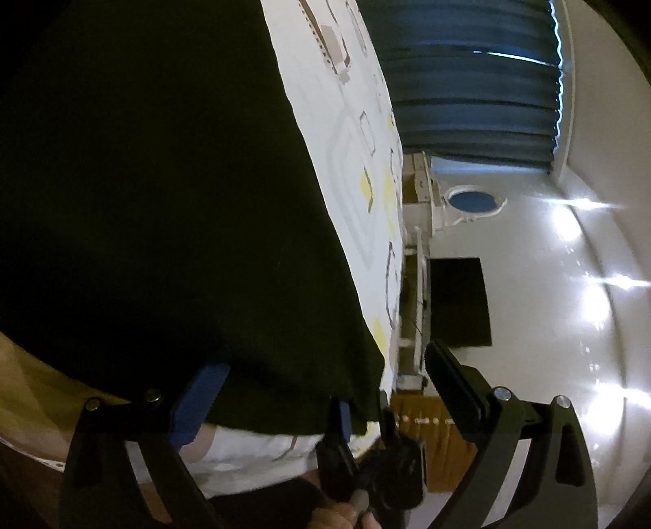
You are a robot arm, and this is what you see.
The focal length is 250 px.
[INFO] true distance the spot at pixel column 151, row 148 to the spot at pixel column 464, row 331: 193.9 centimetres
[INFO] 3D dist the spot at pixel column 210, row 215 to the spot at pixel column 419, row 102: 325.0 centimetres
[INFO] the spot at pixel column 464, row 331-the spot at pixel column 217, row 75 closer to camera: the spot at pixel column 217, row 75
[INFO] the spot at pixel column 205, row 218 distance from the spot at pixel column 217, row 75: 8.6 centimetres
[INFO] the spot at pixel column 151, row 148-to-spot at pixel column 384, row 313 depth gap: 53.3 centimetres
